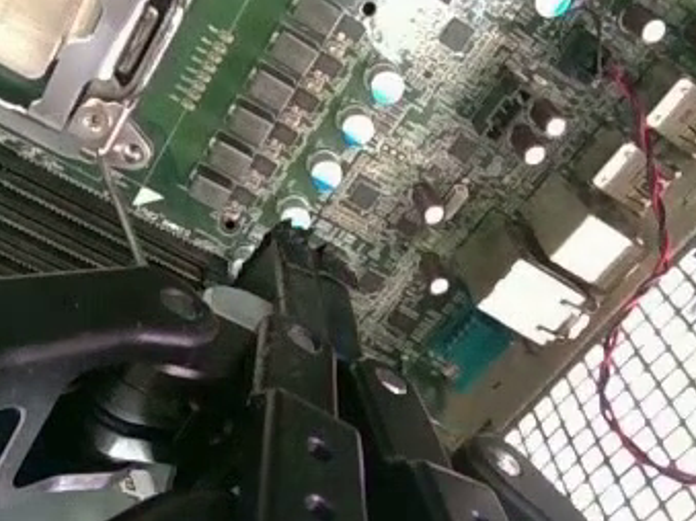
From this vantage point, how far off is the spot at (625, 450) in cm?
Answer:
18.2
Tell me how far into the scene the spot at (79, 417) sits, measured from the camera. Report lengths in cm.
Answer:
10.2
What is the depth value of the lowered cpu cover @ (126, 29) in cm?
Answer:
18.9
